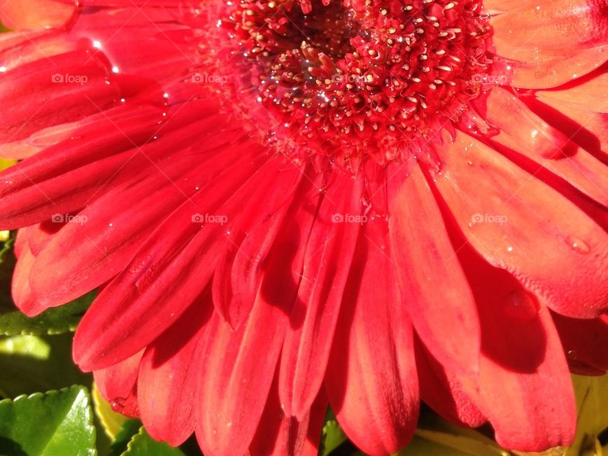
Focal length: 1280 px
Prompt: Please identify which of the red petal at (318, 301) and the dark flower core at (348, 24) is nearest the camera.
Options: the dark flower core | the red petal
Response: the red petal

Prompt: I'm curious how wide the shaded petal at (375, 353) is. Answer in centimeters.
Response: 1.0 cm

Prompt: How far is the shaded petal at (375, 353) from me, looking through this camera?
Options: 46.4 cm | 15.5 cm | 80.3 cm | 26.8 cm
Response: 15.5 cm

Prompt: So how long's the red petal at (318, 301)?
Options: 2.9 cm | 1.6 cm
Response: 2.9 cm

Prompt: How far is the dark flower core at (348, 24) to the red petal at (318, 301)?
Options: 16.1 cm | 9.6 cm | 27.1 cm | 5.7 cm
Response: 5.7 cm

